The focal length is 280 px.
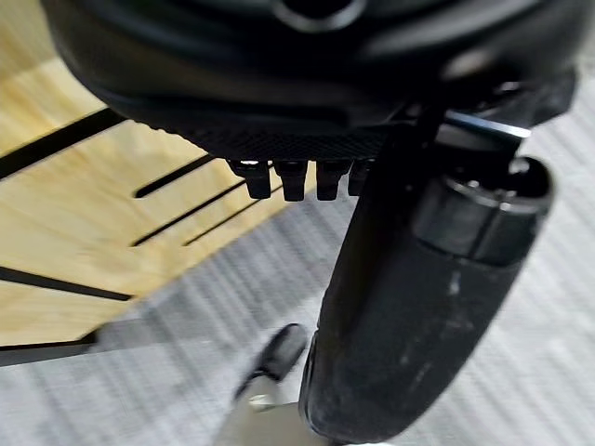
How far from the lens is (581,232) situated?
0.81 m

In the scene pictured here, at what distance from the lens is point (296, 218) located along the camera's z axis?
0.71 meters

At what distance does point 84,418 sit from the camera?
58.0 cm

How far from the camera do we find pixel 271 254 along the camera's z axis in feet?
2.22

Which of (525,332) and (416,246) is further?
(525,332)

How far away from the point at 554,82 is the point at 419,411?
3.12 inches

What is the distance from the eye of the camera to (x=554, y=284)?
0.74 metres

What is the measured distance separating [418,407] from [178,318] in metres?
0.66

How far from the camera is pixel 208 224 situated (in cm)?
46.1

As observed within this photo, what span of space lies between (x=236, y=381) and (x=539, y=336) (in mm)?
720

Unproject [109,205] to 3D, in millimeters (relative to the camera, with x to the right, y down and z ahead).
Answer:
(-177, -26, 243)

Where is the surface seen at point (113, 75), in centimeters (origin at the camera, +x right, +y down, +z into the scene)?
(-3.7, -3.0, 5.2)

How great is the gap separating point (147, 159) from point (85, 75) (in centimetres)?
19.3

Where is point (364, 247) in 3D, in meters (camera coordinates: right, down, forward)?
(0.011, 0.003, 0.062)

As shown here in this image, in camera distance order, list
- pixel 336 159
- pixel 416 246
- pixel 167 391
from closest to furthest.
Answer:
pixel 416 246 < pixel 336 159 < pixel 167 391

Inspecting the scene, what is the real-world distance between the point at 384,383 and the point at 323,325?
0.02 metres

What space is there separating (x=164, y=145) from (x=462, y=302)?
23.8cm

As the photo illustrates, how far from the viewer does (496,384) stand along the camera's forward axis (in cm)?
64.6

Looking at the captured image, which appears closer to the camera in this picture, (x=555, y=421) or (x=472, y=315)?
(x=472, y=315)

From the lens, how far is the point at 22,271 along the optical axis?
0.25 metres

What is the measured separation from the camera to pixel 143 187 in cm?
25.1

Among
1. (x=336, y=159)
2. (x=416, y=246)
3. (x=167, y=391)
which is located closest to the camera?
(x=416, y=246)

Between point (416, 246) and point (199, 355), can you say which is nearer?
point (416, 246)
